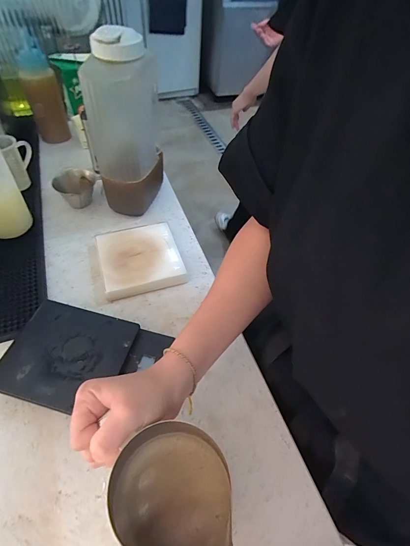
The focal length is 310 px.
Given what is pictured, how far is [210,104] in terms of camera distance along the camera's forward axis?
83.02 inches

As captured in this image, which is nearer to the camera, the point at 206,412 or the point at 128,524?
the point at 128,524

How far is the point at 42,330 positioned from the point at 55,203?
11.25 inches

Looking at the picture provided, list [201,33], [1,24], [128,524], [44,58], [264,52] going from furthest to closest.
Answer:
[264,52], [201,33], [1,24], [44,58], [128,524]

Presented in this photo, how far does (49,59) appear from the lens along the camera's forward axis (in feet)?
1.85

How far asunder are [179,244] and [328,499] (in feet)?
1.30

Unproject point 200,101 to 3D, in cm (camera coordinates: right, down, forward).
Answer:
(-2.8, -116.2, 210.8)

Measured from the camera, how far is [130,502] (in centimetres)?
23.8

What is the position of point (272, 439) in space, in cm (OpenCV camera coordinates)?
(7.4, 18.5, 34.6)

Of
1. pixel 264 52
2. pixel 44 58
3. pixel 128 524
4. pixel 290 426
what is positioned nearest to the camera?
pixel 128 524

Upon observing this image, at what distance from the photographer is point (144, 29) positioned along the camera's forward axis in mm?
1464

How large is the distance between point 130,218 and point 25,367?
0.29 metres

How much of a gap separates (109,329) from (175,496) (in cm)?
20.3

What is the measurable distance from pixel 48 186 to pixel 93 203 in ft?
0.31

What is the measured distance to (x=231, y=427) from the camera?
352mm

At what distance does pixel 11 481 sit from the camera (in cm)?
31.1

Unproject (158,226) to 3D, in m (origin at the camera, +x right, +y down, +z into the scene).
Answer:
(-0.077, -0.078, 0.519)

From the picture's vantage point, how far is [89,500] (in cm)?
30.4

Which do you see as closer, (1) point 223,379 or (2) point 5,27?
(1) point 223,379

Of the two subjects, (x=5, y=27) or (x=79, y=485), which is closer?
(x=79, y=485)

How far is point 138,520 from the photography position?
0.775ft

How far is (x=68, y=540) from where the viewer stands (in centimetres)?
28.5

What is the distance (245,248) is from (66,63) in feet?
1.71
